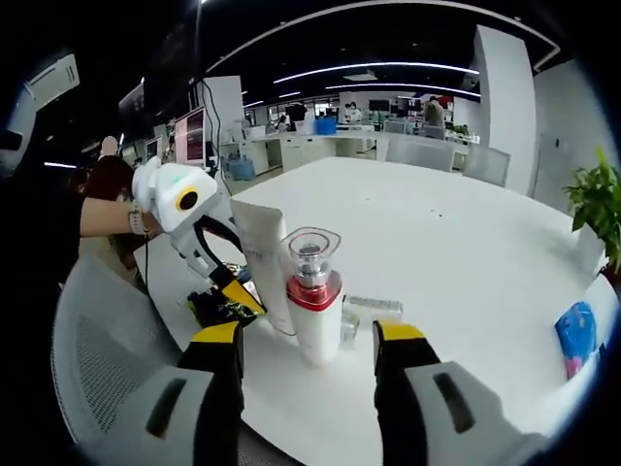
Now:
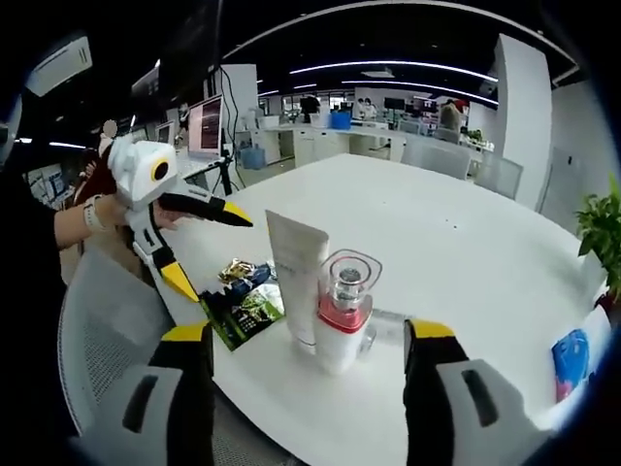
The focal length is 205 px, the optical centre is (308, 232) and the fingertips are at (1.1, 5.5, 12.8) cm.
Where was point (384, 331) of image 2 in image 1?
[369, 319]
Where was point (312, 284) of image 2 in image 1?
[277, 265]
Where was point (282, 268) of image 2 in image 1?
[250, 254]
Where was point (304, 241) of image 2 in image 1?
[263, 222]
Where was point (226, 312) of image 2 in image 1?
[212, 310]
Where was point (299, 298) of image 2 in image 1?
[270, 283]
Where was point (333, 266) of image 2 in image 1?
[292, 242]
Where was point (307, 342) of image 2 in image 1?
[288, 332]
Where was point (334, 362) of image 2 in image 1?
[314, 350]
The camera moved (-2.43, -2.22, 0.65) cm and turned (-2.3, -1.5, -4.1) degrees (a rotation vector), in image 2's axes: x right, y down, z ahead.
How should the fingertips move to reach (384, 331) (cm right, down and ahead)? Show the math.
Match in image 1: (369, 319)
Lens distortion: too large to triangulate
Depth by eye ~ 24.6 cm
Right of the camera ~ 10.5 cm
Down from the camera ~ 13.6 cm
Offset = (right, down, depth) - fingertips = (10.5, 13.6, 24.6) - (1.1, 5.5, 12.8) = (9.4, 8.1, 11.8) cm
Between the fingers? no
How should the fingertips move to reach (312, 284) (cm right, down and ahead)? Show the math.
Match in image 1: (277, 265)
Lens distortion: small
Corrected for the turn = (277, 265) rotated by (2.3, 1.5, 4.1) degrees = (281, 254)
Shift in x = 281 - 312 = -31 px
Pixels from centre = 281 - 308 = -27 px
Depth = (focal length * move right - pixels from centre * move ahead) / shift = (205 * (-2.43) - (-27) * 0.65) / (-31) = (-498.15 - (-17.55)) / (-31) = -480.6 / (-31) = 15.5 cm
Right of the camera = (x - centre x) * depth / focal length = (312 - 308) * 15.5 / 205 = 0.3 cm
Down from the camera = (y - centre y) * depth / focal length = (284 - 232) * 15.5 / 205 = 3.9 cm
Offset = (right, down, depth) - fingertips = (0.3, 3.9, 15.5) - (1.1, 5.5, 12.8) = (-0.8, -1.6, 2.7) cm
Between the fingers? no
